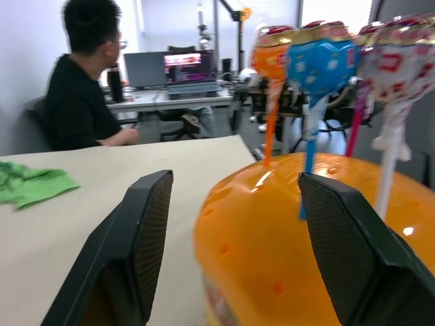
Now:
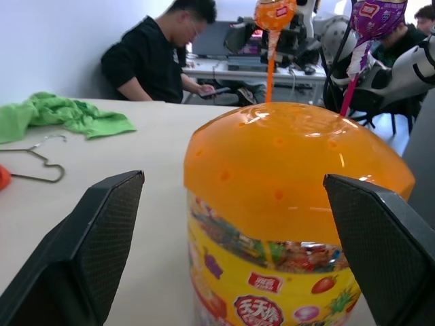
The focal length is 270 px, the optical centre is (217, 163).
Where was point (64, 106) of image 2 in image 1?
out of view
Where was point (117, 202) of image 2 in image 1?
on the gripper
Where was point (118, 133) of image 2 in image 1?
[57, 194]
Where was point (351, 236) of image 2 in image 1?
on the gripper
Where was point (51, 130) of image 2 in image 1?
out of view
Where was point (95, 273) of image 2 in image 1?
on the gripper
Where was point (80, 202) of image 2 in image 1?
on the gripper
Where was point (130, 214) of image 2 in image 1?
on the gripper
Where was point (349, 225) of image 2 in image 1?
on the gripper
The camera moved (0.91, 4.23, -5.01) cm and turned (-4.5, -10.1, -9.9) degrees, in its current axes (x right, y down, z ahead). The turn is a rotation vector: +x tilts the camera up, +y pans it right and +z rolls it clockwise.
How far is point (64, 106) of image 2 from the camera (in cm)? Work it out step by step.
In image 1: out of view, so can't triangulate
Depth ≈ 68.2 cm
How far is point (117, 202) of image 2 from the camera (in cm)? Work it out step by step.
In image 1: it moves with the camera, so can't triangulate
Depth ≈ 7.6 cm
